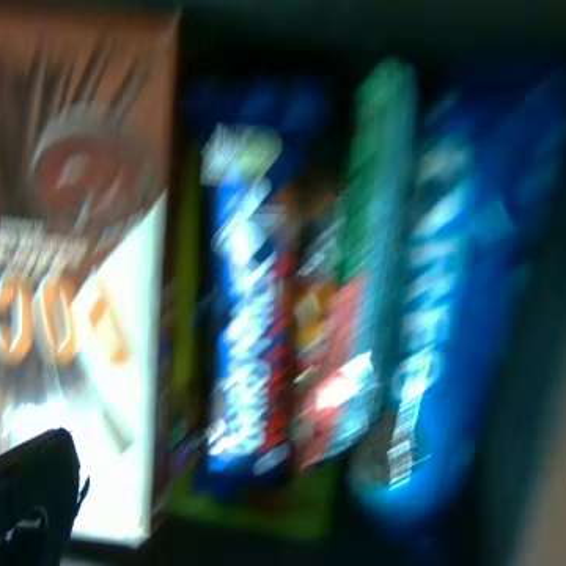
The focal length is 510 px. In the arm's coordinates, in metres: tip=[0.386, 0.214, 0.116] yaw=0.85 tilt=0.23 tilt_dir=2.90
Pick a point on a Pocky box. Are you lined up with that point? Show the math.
Pocky box: at (35, 87)
Going straight down, the gripper lands at: (344, 339)
Error right in the image ≈ -0.078 m
Error up in the image ≈ 0.075 m
Image right, in the arm's axes = (cos(yaw), sin(yaw)) = (cos(0.85), sin(0.85)) = (0.660, 0.751)
Image up, in the arm's axes = (-sin(yaw), cos(yaw)) = (-0.751, 0.660)
Move = error right * image right + error up * image up = -0.078 * (0.660, 0.751) + 0.075 * (-0.751, 0.660) = (-0.108, -0.009) m
Goal = tip + move = (0.386, 0.214) + (-0.108, -0.009) = (0.278, 0.205) m
Length of the move = sqrt((-0.108)^2 + (-0.009)^2) = 0.108 m
Lined up (within 0.02 m)? 0.108 >= 0.02, so no
